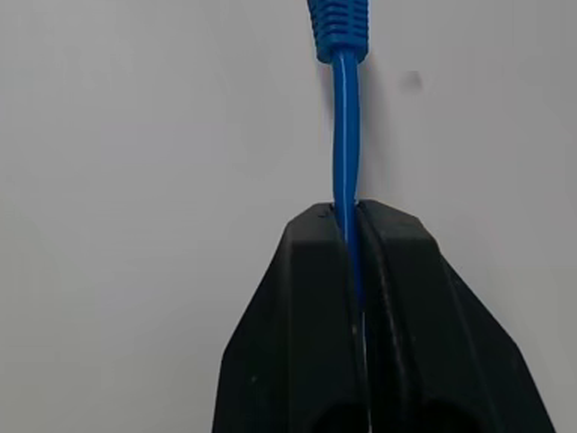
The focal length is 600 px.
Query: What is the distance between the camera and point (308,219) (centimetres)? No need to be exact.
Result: ~9 cm
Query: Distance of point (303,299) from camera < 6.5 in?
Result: yes
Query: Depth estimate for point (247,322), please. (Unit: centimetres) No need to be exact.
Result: ~7 cm
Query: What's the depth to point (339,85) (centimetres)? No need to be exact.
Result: ~11 cm
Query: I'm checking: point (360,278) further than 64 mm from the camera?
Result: yes
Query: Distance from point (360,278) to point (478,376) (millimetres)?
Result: ~25 mm
